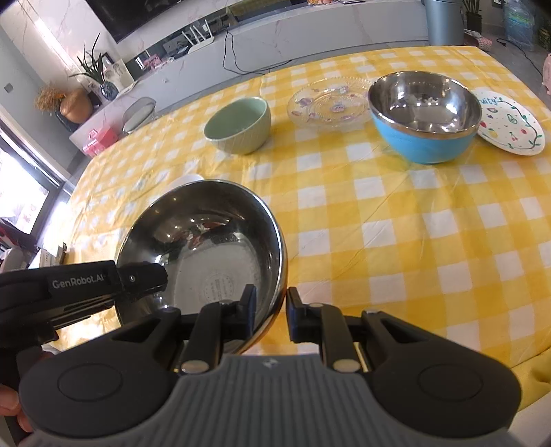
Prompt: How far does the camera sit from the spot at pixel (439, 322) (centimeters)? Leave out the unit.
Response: 17.0

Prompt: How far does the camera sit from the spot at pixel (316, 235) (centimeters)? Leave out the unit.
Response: 25.4

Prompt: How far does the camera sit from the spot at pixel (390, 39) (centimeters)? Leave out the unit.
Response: 117.6

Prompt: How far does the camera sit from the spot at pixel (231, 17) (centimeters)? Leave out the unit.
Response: 131.0

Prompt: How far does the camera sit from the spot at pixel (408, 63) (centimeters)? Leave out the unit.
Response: 35.6

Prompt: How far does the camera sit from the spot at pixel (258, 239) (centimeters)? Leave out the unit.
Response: 16.4

